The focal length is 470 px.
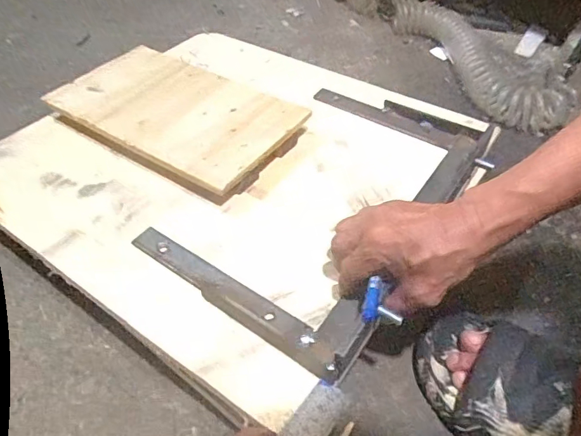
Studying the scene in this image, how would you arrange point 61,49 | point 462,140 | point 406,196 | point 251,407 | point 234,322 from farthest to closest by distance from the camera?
point 61,49 > point 462,140 > point 406,196 > point 234,322 > point 251,407

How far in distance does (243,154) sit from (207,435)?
0.936 feet

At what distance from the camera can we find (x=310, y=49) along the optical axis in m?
0.936

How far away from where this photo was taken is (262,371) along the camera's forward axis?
386 millimetres

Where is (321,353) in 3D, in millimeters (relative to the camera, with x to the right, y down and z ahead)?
(25, 111, 389)

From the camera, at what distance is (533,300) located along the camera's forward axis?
52.9 centimetres

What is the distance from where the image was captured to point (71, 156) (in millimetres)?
566

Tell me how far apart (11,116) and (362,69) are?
602 mm

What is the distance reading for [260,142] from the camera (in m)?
0.551

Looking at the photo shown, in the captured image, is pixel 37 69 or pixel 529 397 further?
pixel 37 69

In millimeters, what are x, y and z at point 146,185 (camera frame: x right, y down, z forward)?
(-162, -36, 534)

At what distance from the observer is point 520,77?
88.8 cm

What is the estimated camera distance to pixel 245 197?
525 millimetres

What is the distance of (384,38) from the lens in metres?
0.964

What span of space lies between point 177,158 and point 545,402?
1.362 ft

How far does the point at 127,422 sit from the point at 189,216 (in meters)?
0.205

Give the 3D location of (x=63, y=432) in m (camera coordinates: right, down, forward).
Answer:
(-0.196, 0.186, 0.411)

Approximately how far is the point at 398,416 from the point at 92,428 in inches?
10.69

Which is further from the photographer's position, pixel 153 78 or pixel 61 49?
pixel 61 49

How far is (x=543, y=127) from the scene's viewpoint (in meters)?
0.745

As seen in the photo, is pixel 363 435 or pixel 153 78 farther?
pixel 153 78

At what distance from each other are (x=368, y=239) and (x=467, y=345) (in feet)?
0.568

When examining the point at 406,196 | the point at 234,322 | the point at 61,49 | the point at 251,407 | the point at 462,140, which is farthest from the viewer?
the point at 61,49
